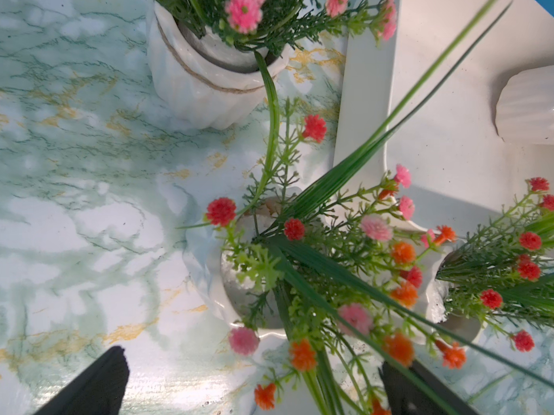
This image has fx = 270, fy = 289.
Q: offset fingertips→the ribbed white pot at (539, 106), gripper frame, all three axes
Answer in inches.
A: 13.8 inches right; 1.9 inches up; 10.9 inches forward
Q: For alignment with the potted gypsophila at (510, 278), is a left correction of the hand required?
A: no
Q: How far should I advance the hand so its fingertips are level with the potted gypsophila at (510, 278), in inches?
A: around 2.9 inches
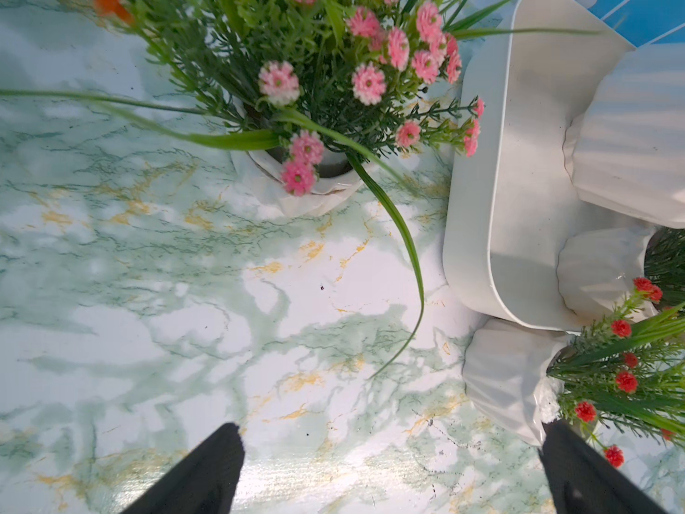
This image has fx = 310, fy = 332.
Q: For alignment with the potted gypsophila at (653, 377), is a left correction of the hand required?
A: no
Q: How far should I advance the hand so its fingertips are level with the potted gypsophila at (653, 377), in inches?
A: around 3.0 inches
